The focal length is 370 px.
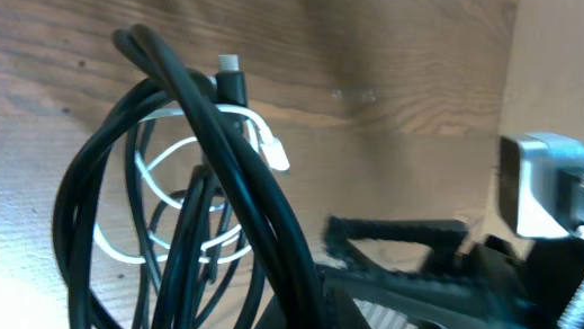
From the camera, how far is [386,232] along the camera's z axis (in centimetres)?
20.3

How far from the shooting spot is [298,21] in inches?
15.49

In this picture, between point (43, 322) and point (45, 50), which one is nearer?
point (45, 50)

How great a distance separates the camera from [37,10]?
0.253 meters

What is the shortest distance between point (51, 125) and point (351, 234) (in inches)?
8.82

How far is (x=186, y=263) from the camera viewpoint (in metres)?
0.110

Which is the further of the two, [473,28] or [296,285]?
[473,28]

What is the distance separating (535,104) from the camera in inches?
28.96

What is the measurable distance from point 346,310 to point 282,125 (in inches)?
13.18

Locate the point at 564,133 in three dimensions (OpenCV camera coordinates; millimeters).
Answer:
(538, -61, 690)

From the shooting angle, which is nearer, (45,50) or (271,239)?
(271,239)

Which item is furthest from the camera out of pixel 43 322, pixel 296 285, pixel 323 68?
pixel 323 68

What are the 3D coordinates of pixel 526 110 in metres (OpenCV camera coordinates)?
(0.498, -0.114, 0.750)

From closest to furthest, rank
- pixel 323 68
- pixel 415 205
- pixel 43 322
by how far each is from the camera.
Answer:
pixel 43 322 → pixel 323 68 → pixel 415 205

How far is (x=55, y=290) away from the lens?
0.935ft

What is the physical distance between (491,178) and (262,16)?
0.683m

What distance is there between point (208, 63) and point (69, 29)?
108mm

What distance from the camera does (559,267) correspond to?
14.7cm

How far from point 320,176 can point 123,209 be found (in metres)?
0.227

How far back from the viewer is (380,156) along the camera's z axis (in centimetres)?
52.6

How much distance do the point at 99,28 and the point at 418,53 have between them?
43.2 cm

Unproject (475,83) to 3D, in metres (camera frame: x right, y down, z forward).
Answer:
(0.351, -0.154, 0.683)

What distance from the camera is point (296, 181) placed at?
0.428 m
